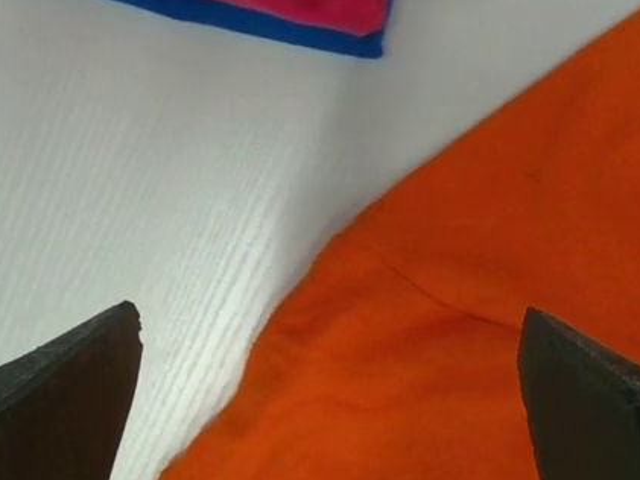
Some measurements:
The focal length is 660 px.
Q1. What is the depth value of the spot at (183, 423)?
Options: 27.3 centimetres | 5.3 centimetres | 15.8 centimetres | 9.1 centimetres
A1. 27.3 centimetres

Q2. how far is the spot at (183, 423) from the spot at (513, 123) in real life
Options: 18.0 centimetres | 4.1 centimetres | 8.6 centimetres | 37.5 centimetres
A2. 18.0 centimetres

Q3. Along the viewing direction, how far away is the spot at (513, 123)?
Options: 13.5 centimetres | 25.1 centimetres | 7.2 centimetres | 3.9 centimetres
A3. 25.1 centimetres

Q4. Distance of the spot at (472, 155) relative to the spot at (146, 189)?
Options: 13.0 centimetres | 20.9 centimetres
A4. 13.0 centimetres

Q5. Q: distance between the spot at (543, 145) and the spot at (318, 190)?
Options: 8.9 centimetres | 1.1 centimetres | 4.5 centimetres | 2.2 centimetres
A5. 8.9 centimetres

Q6. Compute the depth of the spot at (472, 155) in camera coordinates.
Options: 17.6 centimetres | 36.5 centimetres | 25.4 centimetres
A6. 25.4 centimetres

